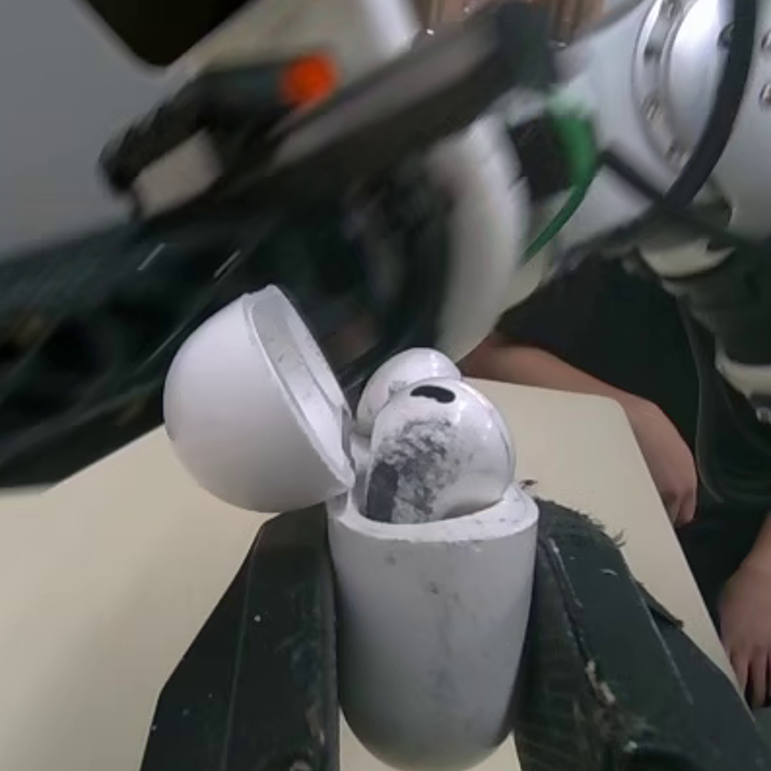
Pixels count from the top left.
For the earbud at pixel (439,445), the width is 14 mm.
